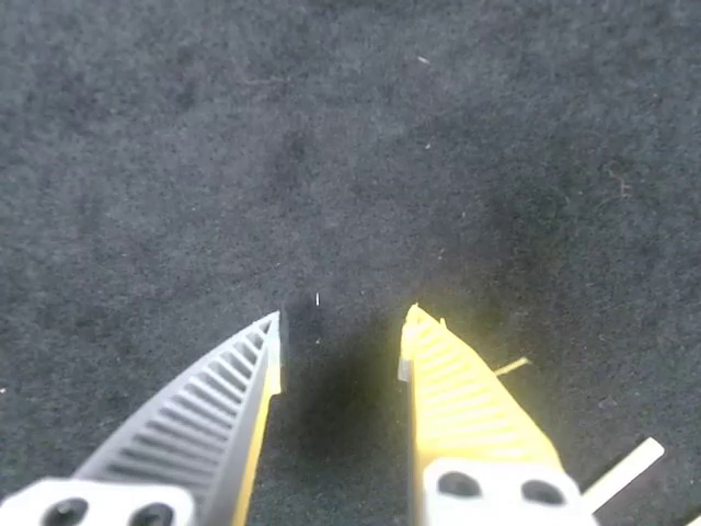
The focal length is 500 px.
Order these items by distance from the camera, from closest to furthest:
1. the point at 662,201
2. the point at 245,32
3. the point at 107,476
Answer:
the point at 107,476
the point at 245,32
the point at 662,201

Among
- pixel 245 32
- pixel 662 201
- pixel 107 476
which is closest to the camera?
pixel 107 476

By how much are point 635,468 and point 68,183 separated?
0.184 m

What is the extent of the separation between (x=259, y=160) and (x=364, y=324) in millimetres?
51

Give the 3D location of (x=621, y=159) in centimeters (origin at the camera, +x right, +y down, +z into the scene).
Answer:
(7.2, -2.5, 12.8)

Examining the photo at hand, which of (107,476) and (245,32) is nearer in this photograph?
(107,476)

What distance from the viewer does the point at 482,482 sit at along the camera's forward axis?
7.4 cm

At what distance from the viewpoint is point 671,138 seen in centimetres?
12.7

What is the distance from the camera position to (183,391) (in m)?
0.095

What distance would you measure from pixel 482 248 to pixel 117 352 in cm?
9.9

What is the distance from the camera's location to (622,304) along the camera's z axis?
5.52 inches

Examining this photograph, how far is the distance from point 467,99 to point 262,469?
115 mm

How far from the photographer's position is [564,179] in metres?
0.128

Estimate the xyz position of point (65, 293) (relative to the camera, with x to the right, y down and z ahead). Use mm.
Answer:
(-68, 9, 125)

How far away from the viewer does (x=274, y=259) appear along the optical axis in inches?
4.98

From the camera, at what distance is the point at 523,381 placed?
14.4cm

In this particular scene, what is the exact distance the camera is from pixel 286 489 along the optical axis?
14.7 centimetres

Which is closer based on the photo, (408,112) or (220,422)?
(220,422)

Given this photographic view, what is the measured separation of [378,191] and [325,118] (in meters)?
0.022

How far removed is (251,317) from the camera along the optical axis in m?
0.131

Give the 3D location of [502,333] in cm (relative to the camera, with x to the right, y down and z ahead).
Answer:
(4.6, 2.2, 13.9)

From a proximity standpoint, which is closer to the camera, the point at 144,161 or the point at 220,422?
the point at 220,422

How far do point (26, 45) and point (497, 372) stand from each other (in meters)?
0.142
